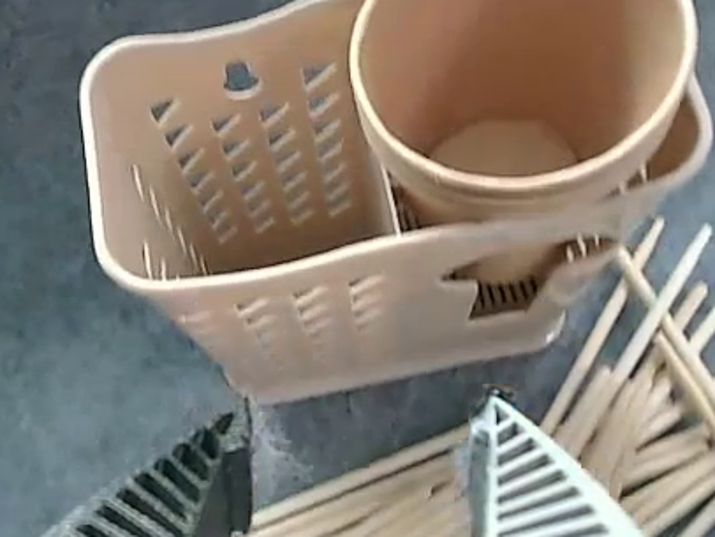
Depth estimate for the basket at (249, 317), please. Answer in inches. roughly 8.7 in
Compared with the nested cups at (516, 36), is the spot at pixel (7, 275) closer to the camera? no
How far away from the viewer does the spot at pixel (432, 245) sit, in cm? roughly 19.5 cm
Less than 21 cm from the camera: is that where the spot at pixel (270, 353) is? no
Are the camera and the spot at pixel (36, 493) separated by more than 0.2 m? yes
